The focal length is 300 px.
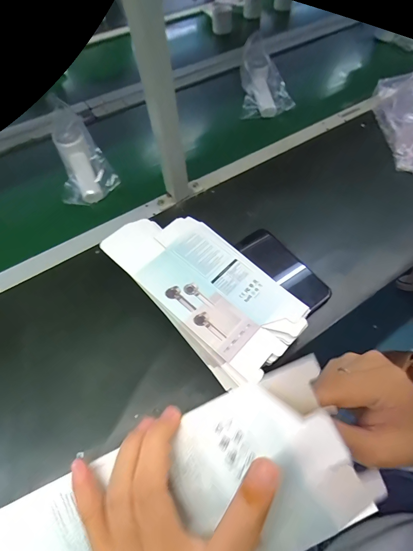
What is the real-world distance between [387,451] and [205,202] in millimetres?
449

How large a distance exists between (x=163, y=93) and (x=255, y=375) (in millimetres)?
358

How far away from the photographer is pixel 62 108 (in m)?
0.554

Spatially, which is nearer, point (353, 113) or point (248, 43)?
point (353, 113)

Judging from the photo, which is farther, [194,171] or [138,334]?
[194,171]

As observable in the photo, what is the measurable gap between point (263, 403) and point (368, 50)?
1.081 m

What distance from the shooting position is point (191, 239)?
1.373ft

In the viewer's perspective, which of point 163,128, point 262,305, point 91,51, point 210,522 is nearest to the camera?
point 210,522

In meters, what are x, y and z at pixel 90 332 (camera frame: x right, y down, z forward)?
(-0.174, 0.085, 0.456)

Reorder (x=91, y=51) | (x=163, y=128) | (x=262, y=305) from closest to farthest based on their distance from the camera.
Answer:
(x=262, y=305), (x=163, y=128), (x=91, y=51)

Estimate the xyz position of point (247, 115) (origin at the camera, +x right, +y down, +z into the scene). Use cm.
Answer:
(9.2, -35.9, 68.3)

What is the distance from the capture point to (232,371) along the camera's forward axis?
1.078ft

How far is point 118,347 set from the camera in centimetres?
45.5

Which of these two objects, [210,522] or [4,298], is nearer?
[210,522]

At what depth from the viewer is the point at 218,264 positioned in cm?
40.0

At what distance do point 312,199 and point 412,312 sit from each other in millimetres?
743

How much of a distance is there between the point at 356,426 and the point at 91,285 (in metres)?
0.386

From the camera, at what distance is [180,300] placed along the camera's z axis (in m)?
0.370

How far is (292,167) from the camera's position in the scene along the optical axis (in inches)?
26.18

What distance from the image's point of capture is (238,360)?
0.335 m

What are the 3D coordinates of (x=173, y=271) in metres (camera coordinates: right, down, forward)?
(-0.043, -0.005, 0.393)

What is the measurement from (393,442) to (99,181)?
0.548 metres

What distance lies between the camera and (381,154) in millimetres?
596
